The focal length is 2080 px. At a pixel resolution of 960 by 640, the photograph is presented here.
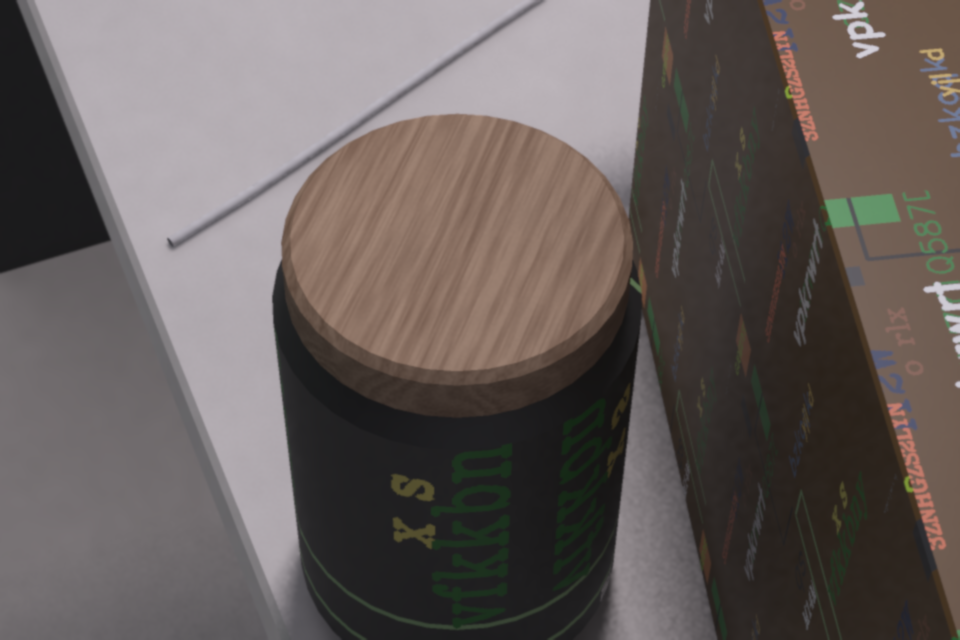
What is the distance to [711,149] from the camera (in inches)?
18.18

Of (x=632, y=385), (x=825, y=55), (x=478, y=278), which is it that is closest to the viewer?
(x=825, y=55)

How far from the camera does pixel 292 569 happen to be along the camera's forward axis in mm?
526

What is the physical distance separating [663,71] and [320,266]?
0.412 ft

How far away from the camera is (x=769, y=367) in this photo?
0.426 meters

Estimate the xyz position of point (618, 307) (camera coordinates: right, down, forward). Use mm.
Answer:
(28, -3, 423)

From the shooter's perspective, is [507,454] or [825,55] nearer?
[825,55]

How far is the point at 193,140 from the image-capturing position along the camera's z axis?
614 mm

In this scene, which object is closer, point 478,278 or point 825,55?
point 825,55

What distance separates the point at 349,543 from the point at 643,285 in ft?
0.464

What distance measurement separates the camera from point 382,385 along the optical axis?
414 mm

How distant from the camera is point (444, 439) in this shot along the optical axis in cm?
42.1

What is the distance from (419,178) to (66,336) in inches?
39.92

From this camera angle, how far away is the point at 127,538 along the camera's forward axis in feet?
4.326

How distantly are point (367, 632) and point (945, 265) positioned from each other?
0.616 ft

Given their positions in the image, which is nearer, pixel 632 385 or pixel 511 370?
pixel 511 370

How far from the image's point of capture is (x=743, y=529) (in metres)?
0.468

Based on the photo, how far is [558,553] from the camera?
0.467m

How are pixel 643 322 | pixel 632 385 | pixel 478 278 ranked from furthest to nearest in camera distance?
pixel 643 322 > pixel 632 385 > pixel 478 278

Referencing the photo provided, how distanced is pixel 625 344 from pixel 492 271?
1.33 inches

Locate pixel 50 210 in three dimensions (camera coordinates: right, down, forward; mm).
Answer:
(-293, -75, 1420)

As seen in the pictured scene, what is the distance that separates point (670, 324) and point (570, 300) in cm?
12.0

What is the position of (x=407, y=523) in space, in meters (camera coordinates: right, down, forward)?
(-0.015, 0.044, 0.446)
